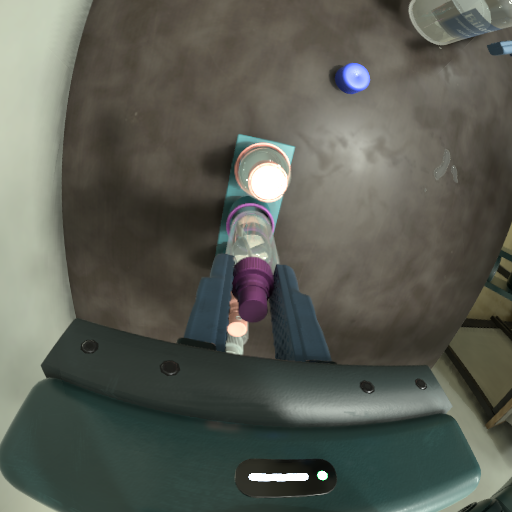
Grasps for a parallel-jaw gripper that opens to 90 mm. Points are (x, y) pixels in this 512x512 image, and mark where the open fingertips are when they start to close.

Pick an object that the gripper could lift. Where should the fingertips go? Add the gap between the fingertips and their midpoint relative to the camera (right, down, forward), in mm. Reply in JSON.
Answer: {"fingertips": [[335, 58], [362, 102]], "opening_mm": 49, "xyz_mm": [88, -165, 199]}

